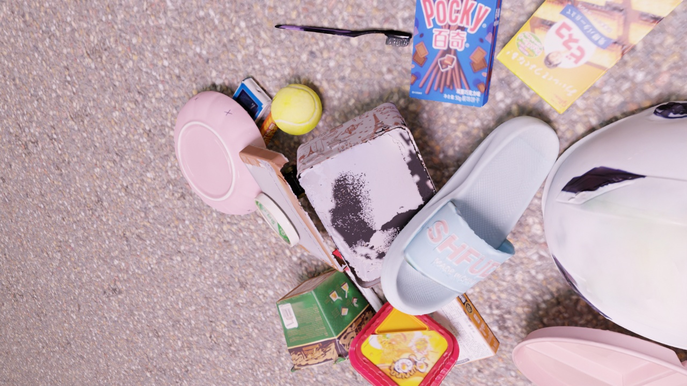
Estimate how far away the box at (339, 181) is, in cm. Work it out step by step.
Edges: (397, 108), (307, 249)
Real span ≈ 20.2 cm
Span in the image = √((397 − 307)² + (249 − 108)²) = 167 px
Focal length ≈ 490 px
Distance from the camera = focal length × real span ÷ span in the image = 490 × 20.2 ÷ 167 = 59.3 cm
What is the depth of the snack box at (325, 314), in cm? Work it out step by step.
Edges: (283, 331), (375, 310)
Real span ≈ 13.9 cm
Span in the image = √((375 − 283)² + (331 − 310)²) = 94 px
Distance from the camera = focal length × real span ÷ span in the image = 490 × 13.9 ÷ 94 = 72.5 cm
